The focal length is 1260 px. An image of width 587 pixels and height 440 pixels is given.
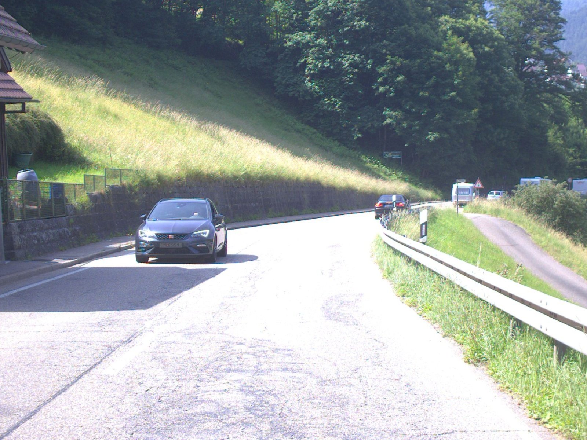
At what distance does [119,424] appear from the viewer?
27.2 ft

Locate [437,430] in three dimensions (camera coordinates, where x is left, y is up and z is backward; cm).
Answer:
(-95, -138, -832)

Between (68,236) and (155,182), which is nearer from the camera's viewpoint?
(68,236)

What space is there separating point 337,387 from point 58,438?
2.99m

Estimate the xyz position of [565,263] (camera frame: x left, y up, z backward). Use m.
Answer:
(-14.44, -2.30, -66.92)

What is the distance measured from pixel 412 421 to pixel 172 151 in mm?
44809

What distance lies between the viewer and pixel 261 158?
66729 millimetres

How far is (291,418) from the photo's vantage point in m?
8.62

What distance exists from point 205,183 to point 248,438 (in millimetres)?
47377

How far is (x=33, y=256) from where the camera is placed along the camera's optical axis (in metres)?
26.9

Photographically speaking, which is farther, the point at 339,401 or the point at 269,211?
the point at 269,211

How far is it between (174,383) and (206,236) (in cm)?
1821

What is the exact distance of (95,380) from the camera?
10268 mm

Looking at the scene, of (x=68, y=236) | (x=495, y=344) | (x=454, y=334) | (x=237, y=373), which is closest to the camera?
(x=237, y=373)

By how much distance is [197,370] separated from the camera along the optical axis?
10939mm

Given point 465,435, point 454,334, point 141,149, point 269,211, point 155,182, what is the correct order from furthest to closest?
1. point 269,211
2. point 141,149
3. point 155,182
4. point 454,334
5. point 465,435

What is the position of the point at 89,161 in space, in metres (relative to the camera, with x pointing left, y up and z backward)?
(7.61, 2.17, -46.86)

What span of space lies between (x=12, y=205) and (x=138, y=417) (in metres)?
17.5

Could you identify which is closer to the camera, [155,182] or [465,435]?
[465,435]

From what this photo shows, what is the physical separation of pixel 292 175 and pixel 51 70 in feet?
48.8

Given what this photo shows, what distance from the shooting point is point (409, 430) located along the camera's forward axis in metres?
8.31

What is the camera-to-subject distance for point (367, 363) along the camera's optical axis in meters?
11.6

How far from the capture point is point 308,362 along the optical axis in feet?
37.7
